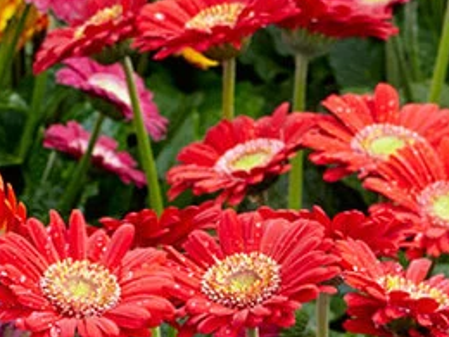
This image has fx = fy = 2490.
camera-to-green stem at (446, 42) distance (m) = 1.72
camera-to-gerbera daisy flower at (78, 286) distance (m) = 1.24
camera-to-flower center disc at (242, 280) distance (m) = 1.24
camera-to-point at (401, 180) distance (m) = 1.43
